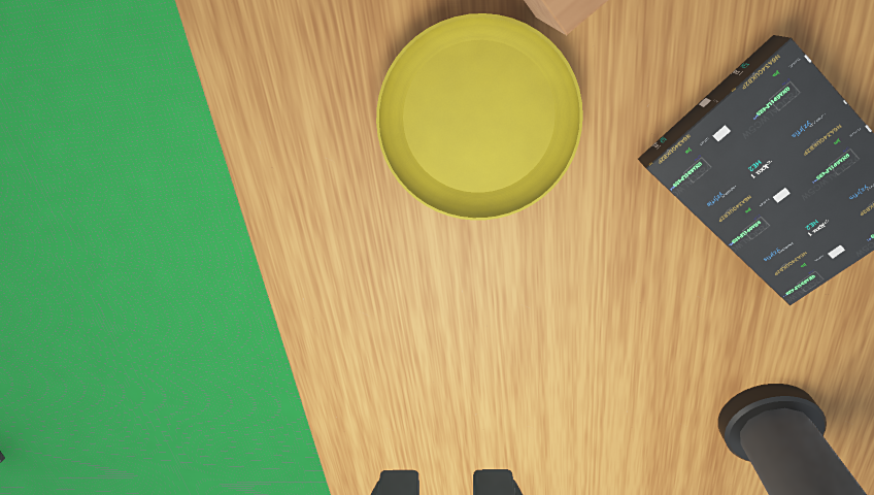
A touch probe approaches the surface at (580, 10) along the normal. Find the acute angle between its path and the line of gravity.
0 degrees.
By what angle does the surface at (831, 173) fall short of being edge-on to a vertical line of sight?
90 degrees.
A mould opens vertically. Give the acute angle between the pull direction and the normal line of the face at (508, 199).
40 degrees.
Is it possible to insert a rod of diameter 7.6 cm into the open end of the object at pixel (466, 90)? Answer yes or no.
Yes.
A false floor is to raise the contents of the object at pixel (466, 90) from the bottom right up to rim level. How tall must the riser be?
1.6 cm.
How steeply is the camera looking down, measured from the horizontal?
62 degrees.
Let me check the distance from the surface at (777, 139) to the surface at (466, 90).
22.3 cm.
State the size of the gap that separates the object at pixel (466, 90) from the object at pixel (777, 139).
5.3 cm.
